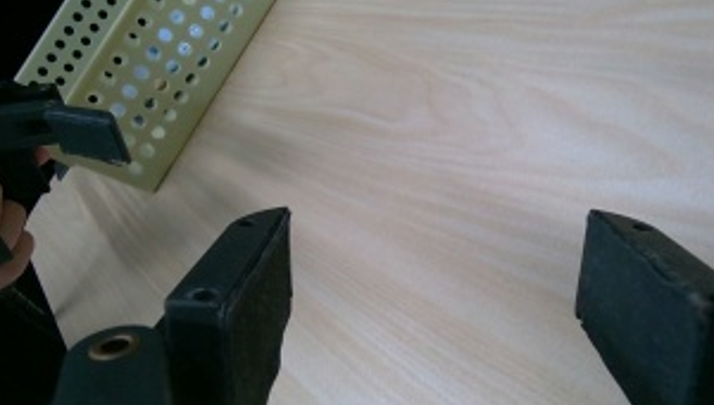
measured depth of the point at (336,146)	0.27 m
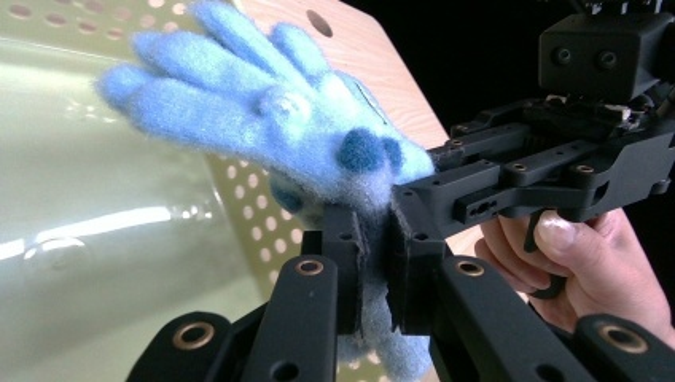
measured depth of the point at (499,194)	0.13 m
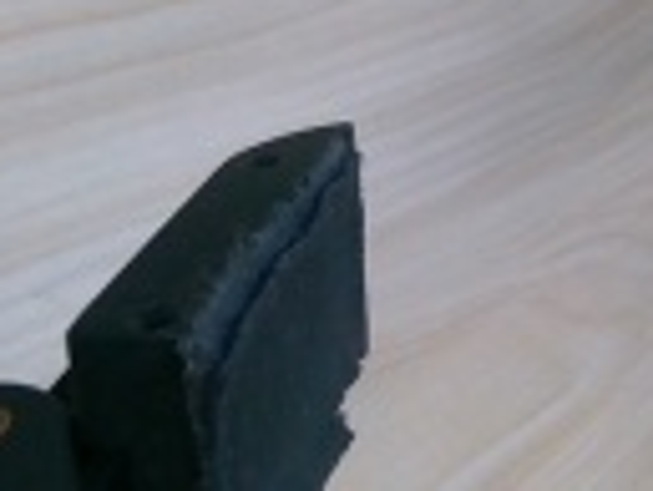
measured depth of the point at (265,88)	0.29 m
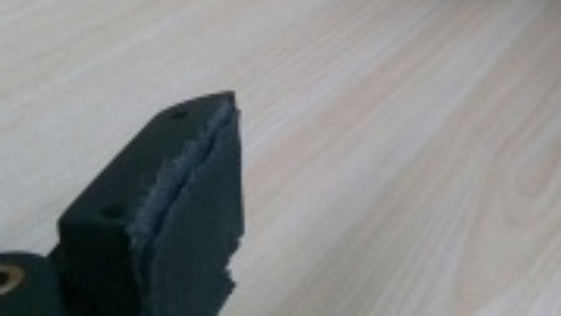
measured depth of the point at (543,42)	0.26 m
